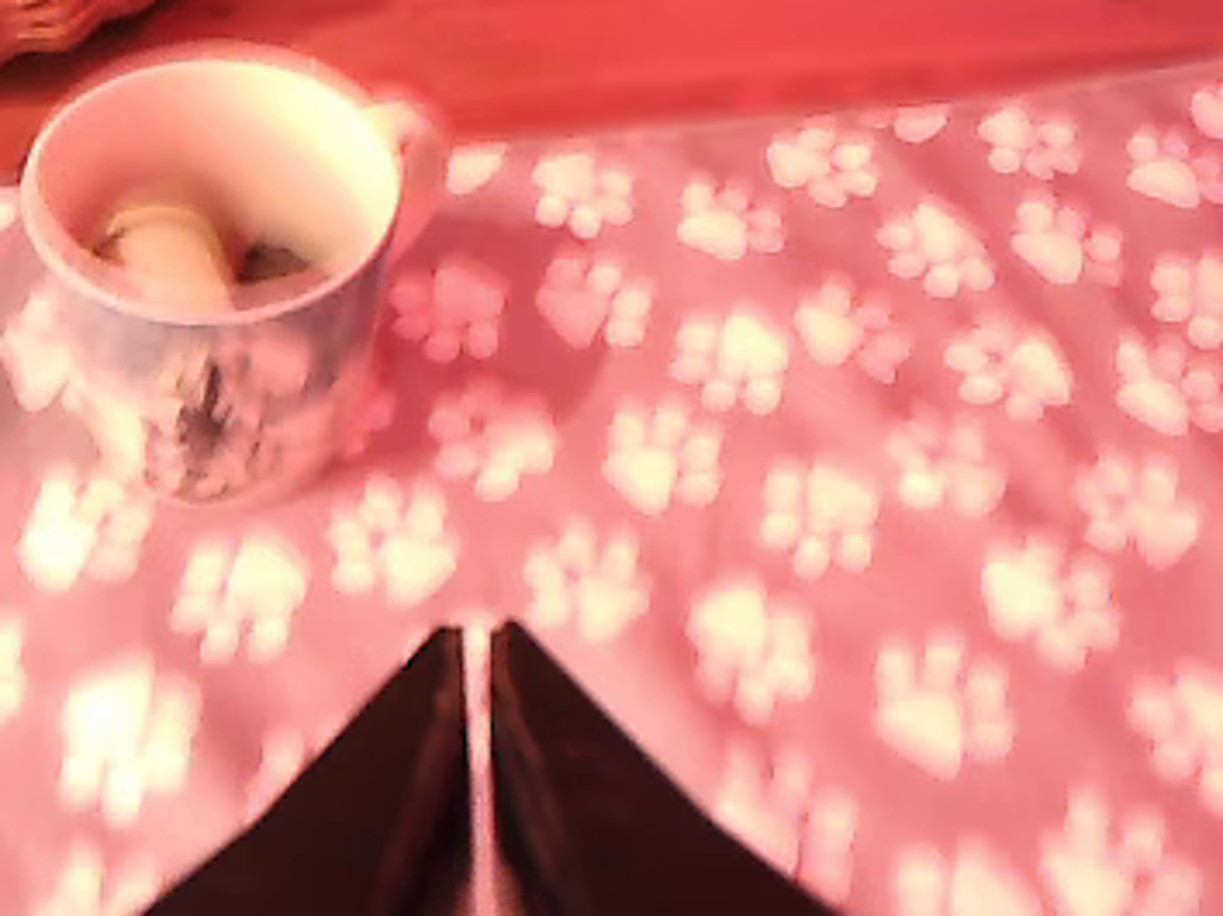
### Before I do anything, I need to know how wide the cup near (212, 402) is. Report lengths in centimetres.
I'd estimate 8.2cm.

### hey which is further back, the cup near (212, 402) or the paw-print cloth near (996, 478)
Farther: the paw-print cloth

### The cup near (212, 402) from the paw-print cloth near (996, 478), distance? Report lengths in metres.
0.205m or so.

